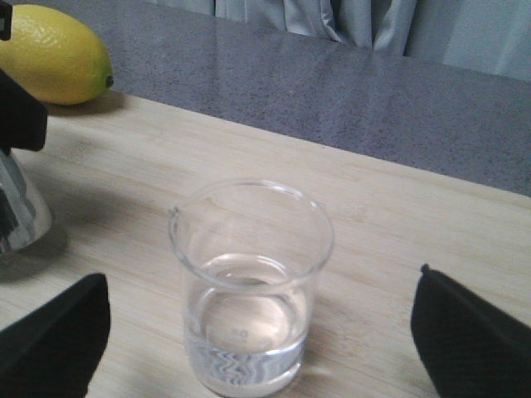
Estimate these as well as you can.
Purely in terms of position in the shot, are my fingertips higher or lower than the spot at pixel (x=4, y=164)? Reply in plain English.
In the shot, the fingertips appear lower than the spot at pixel (x=4, y=164).
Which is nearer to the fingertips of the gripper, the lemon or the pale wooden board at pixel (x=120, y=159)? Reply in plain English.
Between the lemon and the pale wooden board, my fingertips are closest to the pale wooden board.
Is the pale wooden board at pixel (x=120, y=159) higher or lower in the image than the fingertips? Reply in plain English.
In the image, the pale wooden board at pixel (x=120, y=159) appears higher than the fingertips.
